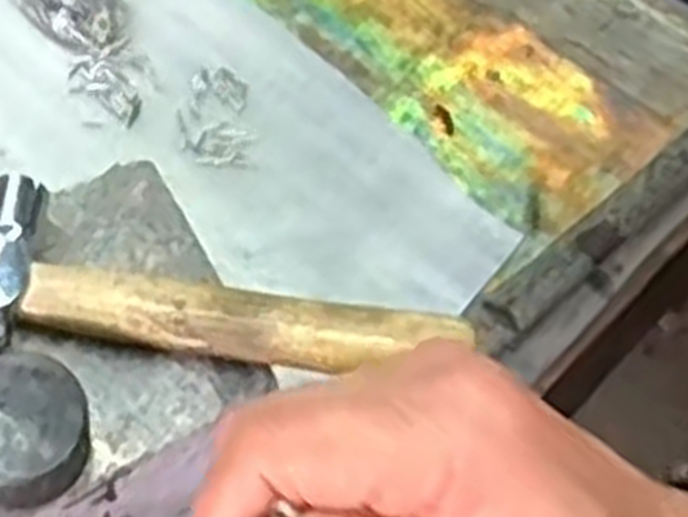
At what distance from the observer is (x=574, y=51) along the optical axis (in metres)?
0.536

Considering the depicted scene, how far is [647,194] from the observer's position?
48.1 centimetres

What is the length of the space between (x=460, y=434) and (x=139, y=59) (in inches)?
12.27

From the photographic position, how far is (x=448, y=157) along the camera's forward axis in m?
0.497

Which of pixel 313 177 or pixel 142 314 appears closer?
pixel 142 314

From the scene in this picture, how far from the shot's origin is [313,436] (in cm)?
23.3

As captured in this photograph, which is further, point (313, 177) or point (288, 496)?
point (313, 177)

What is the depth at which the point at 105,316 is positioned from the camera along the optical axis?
0.348 metres

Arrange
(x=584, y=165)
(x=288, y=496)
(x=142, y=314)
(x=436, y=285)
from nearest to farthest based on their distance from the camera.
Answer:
(x=288, y=496) → (x=142, y=314) → (x=436, y=285) → (x=584, y=165)

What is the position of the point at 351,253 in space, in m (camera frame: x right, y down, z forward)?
(0.003, -0.002, 0.459)

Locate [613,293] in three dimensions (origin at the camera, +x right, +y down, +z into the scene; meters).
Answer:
(0.101, 0.012, 0.474)

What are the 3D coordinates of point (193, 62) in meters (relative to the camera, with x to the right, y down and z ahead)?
(-0.064, -0.084, 0.502)

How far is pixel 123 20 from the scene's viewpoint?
50.2 centimetres

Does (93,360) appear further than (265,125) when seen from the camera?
No

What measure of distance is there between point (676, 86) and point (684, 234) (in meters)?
0.070

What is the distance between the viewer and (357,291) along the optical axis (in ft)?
1.472

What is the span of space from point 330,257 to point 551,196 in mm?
98

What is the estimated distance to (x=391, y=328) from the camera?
35.9 centimetres

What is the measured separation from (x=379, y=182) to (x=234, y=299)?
137 mm

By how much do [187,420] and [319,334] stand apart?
1.82 inches

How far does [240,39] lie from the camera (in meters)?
0.510

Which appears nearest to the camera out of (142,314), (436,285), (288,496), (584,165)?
(288,496)
